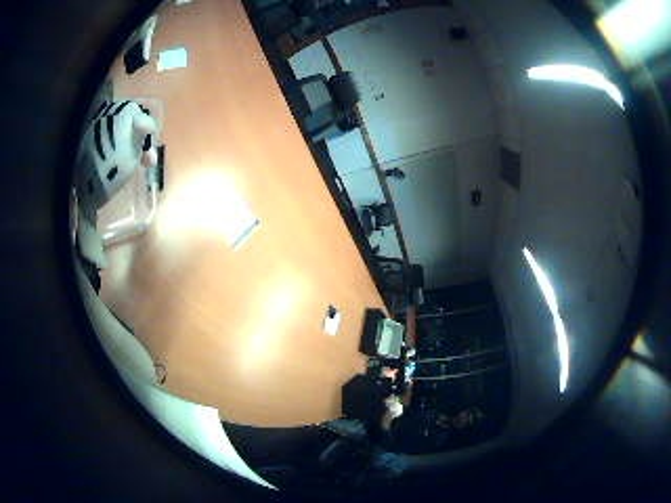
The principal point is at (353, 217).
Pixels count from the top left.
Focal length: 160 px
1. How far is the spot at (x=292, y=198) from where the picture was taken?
80.3 centimeters
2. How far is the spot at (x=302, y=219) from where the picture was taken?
84.6 centimeters
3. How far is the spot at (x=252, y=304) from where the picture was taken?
45.3 centimeters
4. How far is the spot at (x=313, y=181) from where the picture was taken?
101.8 centimeters
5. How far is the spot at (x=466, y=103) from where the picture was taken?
156.8 centimeters
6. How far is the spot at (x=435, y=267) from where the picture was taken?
301.8 centimeters
